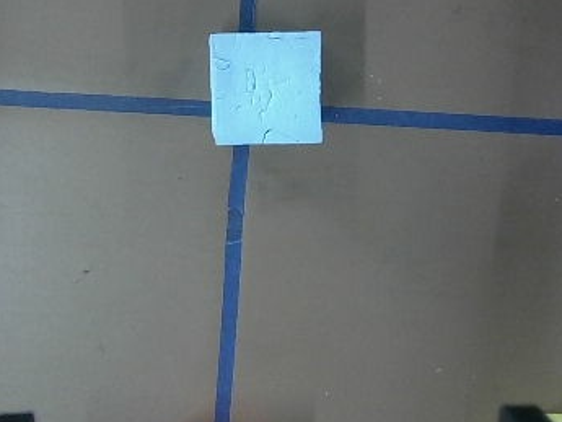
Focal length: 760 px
**Question:** the depth at point 525,18?
**Answer:** 46.1 centimeters

**Question:** Measure point 184,289 to point 507,186, straight line.
**Answer:** 21.2 centimeters

**Question:** Estimate how far from the lens point 507,186 is.
**Answer:** 48.6 centimeters

**Question:** How far back from the lens is point 474,243?
**Answer:** 49.4 centimeters

**Question:** What is the direct line distance between point 525,18 and point 522,158?
**Answer:** 8.5 centimeters

